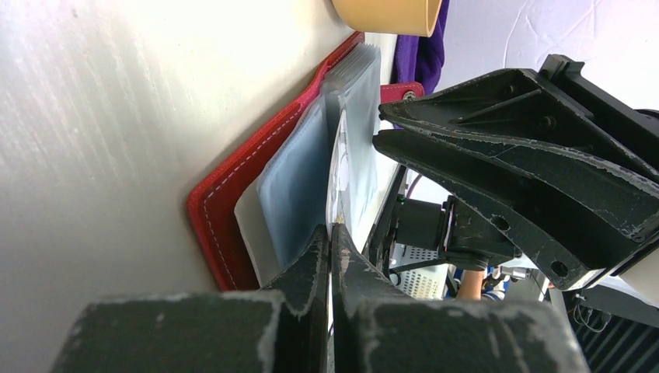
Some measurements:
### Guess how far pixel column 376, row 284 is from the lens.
81 mm.

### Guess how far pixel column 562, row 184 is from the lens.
143 mm.

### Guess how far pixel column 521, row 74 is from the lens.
176 mm.

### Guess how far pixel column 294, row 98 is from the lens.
134 mm.

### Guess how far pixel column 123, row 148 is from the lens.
66 mm.

